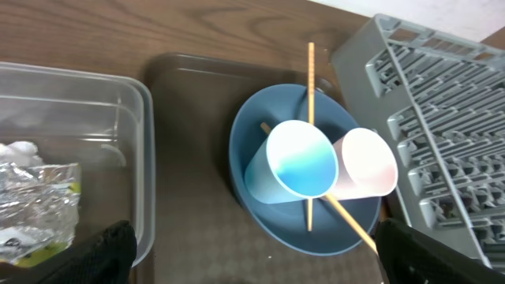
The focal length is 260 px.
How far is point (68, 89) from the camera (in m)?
0.19
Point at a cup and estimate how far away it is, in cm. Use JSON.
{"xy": [292, 170], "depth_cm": 29.8}
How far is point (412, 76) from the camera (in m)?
0.50
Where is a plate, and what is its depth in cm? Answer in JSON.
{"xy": [276, 106], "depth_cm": 33.5}
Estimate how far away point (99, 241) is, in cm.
7.7
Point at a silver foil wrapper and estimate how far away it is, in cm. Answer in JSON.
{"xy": [39, 188], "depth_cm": 19.2}
